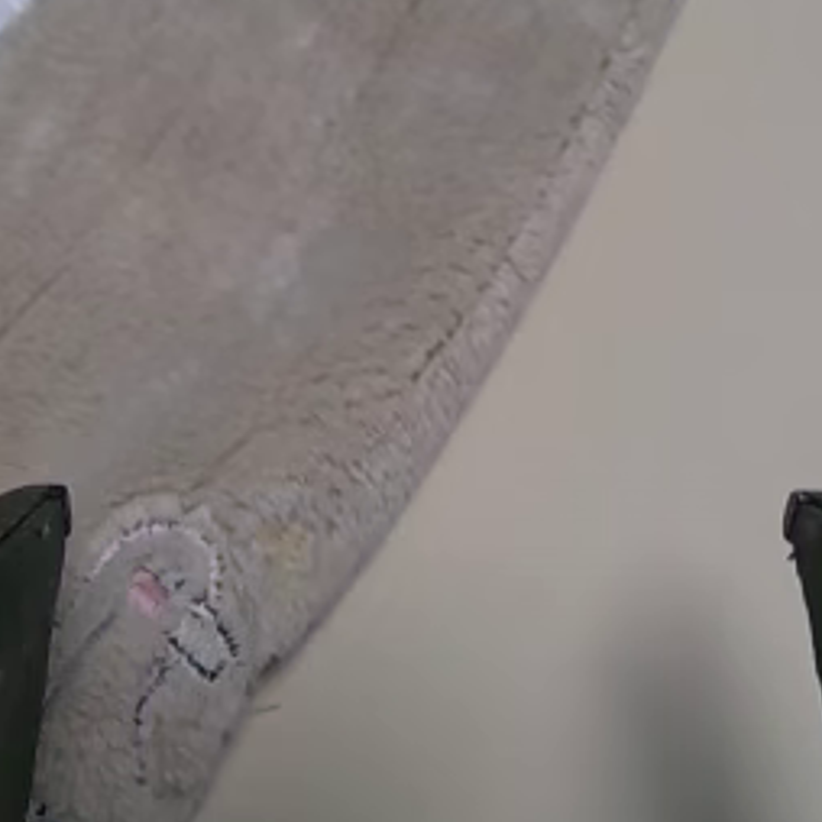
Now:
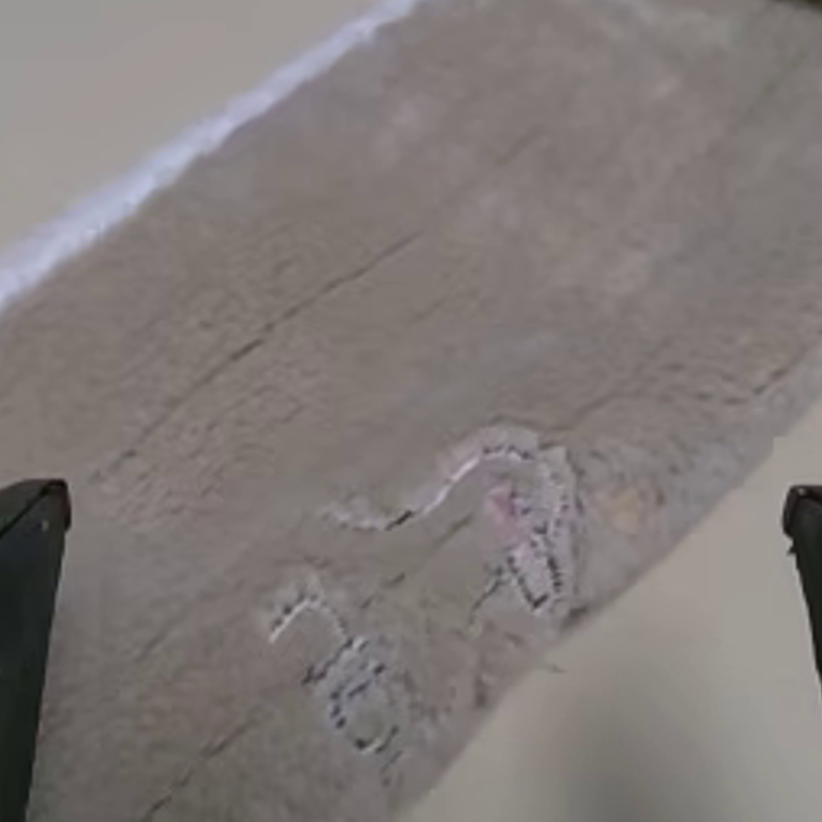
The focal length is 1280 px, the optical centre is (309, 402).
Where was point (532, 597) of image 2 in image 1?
[207, 670]
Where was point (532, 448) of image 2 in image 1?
[175, 514]
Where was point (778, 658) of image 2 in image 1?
[468, 675]
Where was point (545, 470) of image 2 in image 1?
[193, 535]
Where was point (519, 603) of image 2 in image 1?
[192, 682]
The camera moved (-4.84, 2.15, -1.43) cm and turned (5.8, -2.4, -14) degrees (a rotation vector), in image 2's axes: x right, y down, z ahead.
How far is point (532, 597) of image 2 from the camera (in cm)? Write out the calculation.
Same point in image 1: (207, 670)
Lens distortion: small
With the camera's turn undone = (207, 670) rotated by (-5.8, 2.4, 14) degrees = (179, 779)
Parallax in x = 179 - 532 = -353 px
Pixels from centre = 179 - 309 = -130 px
Depth = (focal length * move right - pixels from centre * move ahead) / parallax = (1280 * (-4.84) - (-130) * (-1.43)) / (-353) = (-6195.2 - 185.9) / (-353) = -6381.1 / (-353) = 18.1 cm
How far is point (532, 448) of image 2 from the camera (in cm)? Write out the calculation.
Same point in image 1: (175, 514)
Lens distortion: small
With the camera's turn undone = (175, 514) rotated by (-5.8, 2.4, 14) degrees = (188, 614)
Parallax in x = 188 - 532 = -344 px
Pixels from centre = 188 - 309 = -121 px
Depth = (focal length * move right - pixels from centre * move ahead) / parallax = (1280 * (-4.84) - (-121) * (-1.43)) / (-344) = (-6195.2 - 173.03) / (-344) = -6368.23 / (-344) = 18.5 cm
